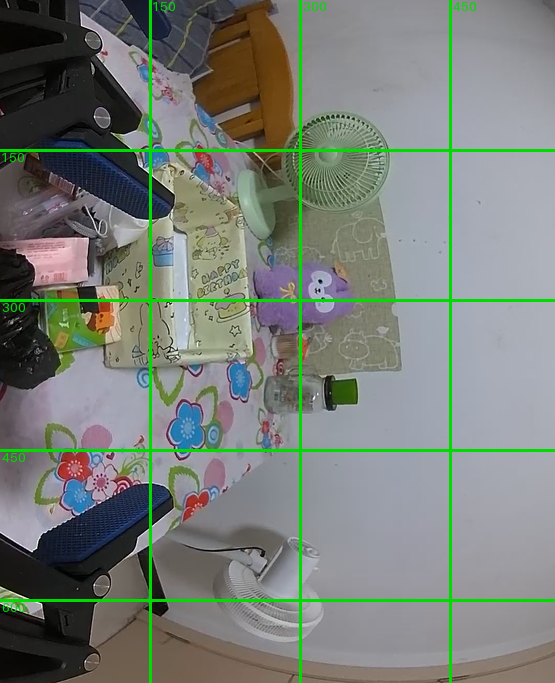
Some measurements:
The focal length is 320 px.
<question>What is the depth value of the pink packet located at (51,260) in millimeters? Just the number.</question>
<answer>207</answer>
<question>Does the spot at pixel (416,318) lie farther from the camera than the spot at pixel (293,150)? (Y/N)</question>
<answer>Y</answer>
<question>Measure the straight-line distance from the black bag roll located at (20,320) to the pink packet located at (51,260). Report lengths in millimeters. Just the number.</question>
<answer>58</answer>
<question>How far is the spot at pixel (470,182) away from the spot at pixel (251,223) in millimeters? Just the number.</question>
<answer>555</answer>
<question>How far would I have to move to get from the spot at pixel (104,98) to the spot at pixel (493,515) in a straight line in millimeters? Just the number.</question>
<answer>971</answer>
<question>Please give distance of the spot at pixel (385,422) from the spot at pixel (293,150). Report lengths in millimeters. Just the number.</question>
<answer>621</answer>
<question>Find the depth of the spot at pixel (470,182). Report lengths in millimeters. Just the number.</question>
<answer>615</answer>
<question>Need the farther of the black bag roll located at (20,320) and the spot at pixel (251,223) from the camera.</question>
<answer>spot at pixel (251,223)</answer>
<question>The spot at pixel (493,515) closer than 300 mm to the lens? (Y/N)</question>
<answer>N</answer>
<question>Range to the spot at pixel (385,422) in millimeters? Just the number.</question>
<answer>702</answer>
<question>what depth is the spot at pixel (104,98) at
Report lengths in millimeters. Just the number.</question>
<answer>89</answer>
